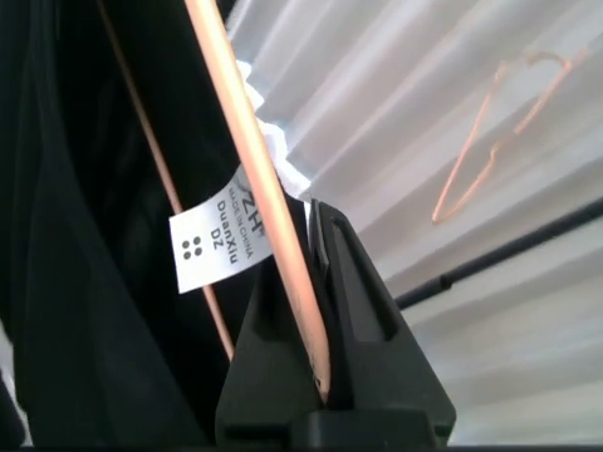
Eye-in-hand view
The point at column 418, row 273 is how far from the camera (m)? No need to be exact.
1.3 meters.
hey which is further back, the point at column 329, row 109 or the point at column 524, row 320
The point at column 329, row 109.
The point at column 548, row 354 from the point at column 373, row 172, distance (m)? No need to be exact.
0.7 meters.
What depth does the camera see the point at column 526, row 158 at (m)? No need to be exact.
1.0 meters.
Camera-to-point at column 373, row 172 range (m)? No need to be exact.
1.4 meters.
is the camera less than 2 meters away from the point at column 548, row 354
Yes.
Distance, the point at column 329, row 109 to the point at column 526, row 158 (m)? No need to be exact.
0.7 meters.
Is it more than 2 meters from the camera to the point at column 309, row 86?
No.
